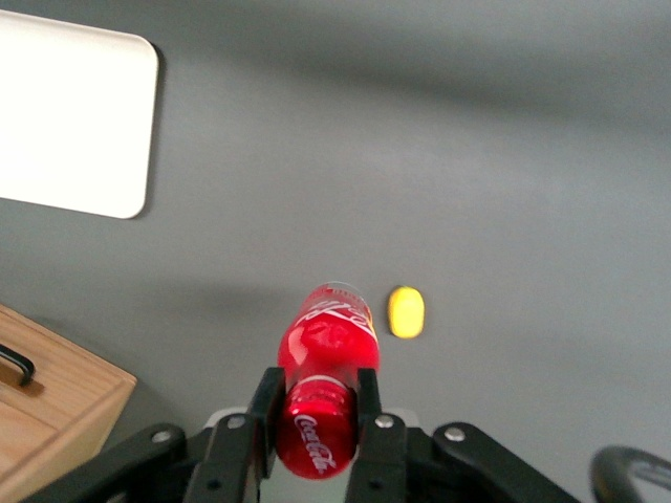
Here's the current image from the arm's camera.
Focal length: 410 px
Operator: Find the depth of the coke bottle located at <323, 396>.
Robot: ~12.7 centimeters
Operator: the depth at the spot at pixel <143, 220>?
Robot: ~62.5 centimeters
Operator: Depth to the spot at pixel <587, 149>, please.
Robot: ~60.7 centimeters
Operator: If I'm looking through this camera, how far away is the spot at pixel <517, 111>?
Robot: ~59.9 centimeters
Operator: What's the depth to the spot at pixel <407, 86>?
Robot: ~59.4 centimeters
Operator: the depth at the spot at pixel <19, 150>?
Robot: ~60.8 centimeters
Operator: 40 centimeters: is the spot at pixel <398, 129> farther than that from the camera? Yes or no?
Robot: Yes
Operator: If I'm looking through this camera, how far away is the spot at pixel <435, 137>?
Robot: ~60.5 centimeters
